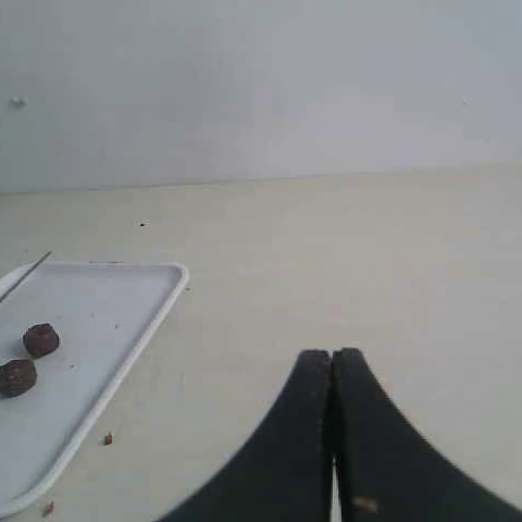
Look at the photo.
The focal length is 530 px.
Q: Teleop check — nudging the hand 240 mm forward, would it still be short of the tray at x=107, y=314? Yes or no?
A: yes
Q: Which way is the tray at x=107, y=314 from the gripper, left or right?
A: left
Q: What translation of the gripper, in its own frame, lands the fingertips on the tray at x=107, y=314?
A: left: 184 mm, then down: 150 mm, then forward: 316 mm
